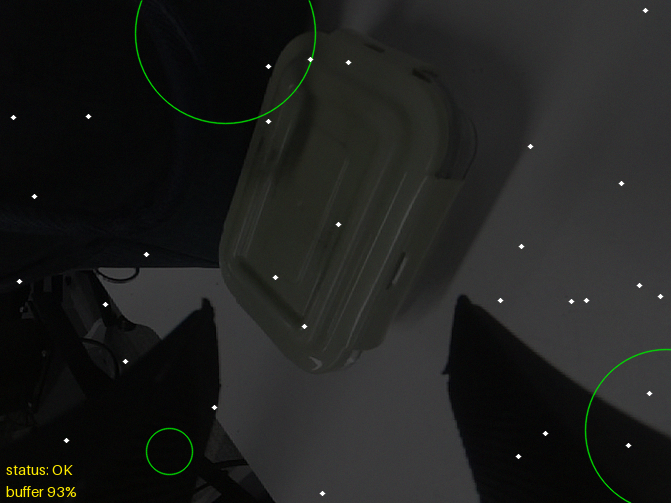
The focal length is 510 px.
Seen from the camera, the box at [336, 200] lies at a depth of 21.8 cm.
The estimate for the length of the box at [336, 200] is 14.4 cm.
